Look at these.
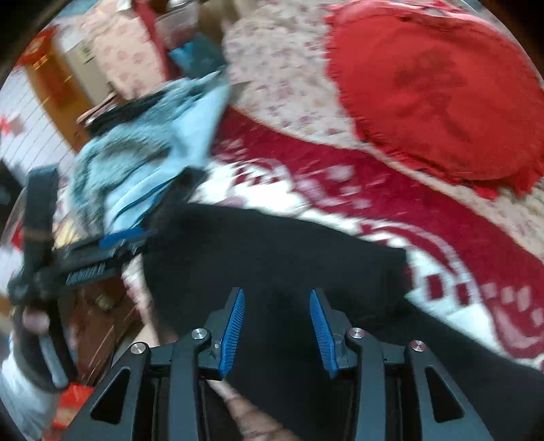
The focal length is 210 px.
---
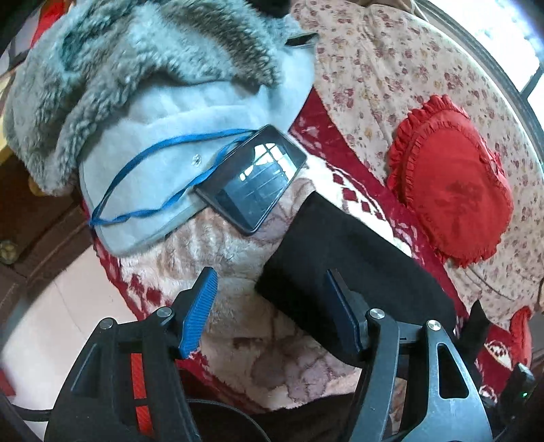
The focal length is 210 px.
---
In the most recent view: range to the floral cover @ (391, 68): 402 mm
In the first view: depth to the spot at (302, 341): 136 mm
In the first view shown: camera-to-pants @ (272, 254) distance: 177 mm
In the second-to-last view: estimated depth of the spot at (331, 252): 157 mm
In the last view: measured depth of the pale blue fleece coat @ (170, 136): 157 mm
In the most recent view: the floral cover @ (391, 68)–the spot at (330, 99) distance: 239 mm
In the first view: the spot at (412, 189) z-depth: 200 mm
